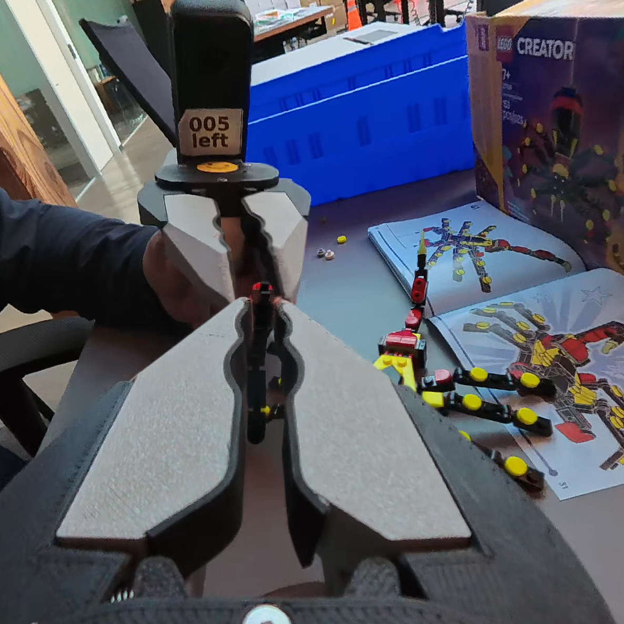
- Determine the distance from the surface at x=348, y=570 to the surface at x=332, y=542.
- 0.7 cm
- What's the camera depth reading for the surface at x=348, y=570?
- 6.9 cm
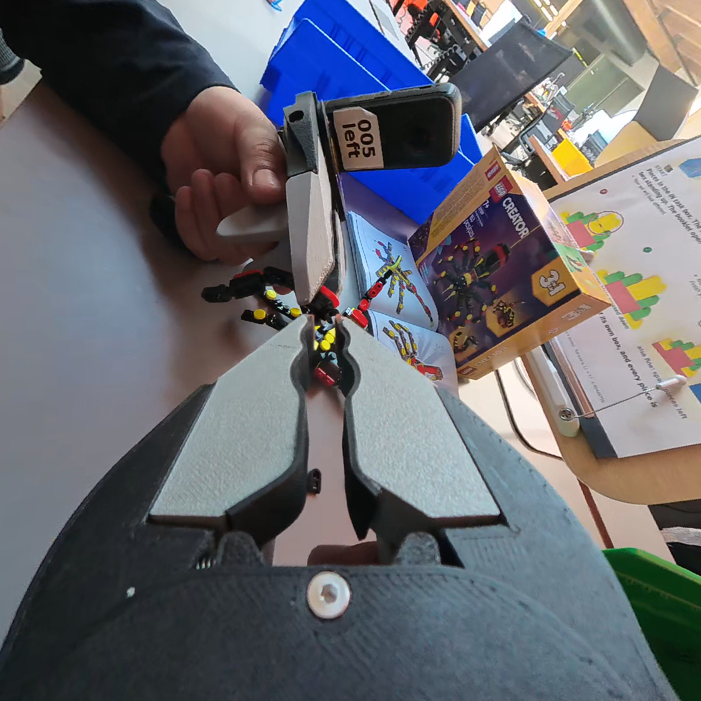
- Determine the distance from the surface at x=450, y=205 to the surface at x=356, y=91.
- 15.7 cm
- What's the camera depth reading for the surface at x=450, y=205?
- 41.4 cm
